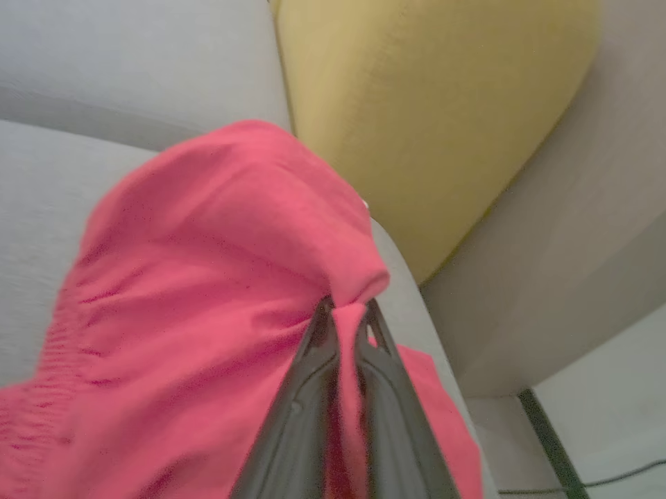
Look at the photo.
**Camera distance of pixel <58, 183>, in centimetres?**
Somewhere near 29 cm.

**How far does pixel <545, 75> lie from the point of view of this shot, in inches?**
About 16 in from the camera.

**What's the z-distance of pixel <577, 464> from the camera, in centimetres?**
That's 63 cm.

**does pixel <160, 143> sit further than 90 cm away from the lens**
no

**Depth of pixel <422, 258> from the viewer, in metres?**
It's about 0.59 m away.

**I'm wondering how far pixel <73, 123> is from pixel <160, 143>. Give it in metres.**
Approximately 0.10 m.

